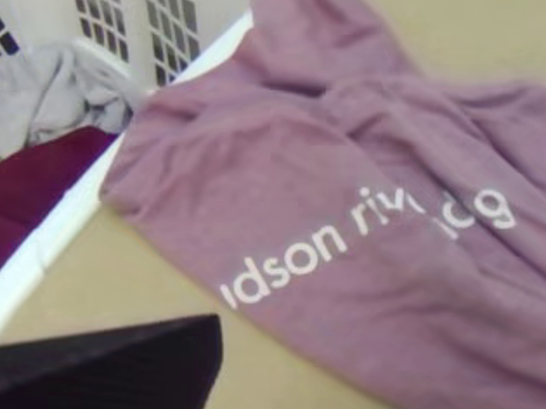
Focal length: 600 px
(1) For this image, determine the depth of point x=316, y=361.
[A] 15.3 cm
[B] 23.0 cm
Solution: B
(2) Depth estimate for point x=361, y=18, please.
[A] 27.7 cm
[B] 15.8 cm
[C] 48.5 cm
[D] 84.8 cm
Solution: A
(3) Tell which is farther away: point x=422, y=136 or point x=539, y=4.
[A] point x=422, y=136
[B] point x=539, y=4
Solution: B
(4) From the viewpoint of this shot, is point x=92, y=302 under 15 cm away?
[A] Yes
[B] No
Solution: B
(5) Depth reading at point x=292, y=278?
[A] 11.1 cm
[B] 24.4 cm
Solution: B
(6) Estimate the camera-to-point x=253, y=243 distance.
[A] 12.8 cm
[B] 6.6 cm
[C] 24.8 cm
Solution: C
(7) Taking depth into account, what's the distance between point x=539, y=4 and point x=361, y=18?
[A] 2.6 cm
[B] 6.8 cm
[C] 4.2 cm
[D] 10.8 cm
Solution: D
